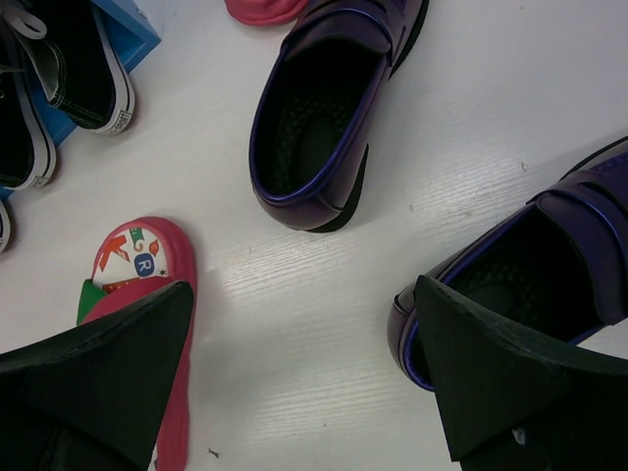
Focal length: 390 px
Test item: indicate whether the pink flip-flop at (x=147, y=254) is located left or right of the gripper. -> left
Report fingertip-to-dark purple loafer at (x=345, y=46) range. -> about 18.2 cm
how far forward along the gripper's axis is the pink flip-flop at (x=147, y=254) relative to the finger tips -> about 13.5 cm
